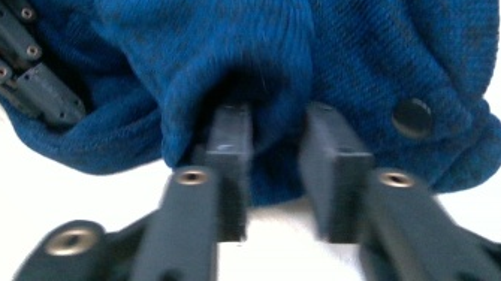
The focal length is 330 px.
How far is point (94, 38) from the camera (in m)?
0.180
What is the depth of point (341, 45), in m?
0.099
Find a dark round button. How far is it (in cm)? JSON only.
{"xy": [413, 118], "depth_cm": 10.1}
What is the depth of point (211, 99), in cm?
9.8
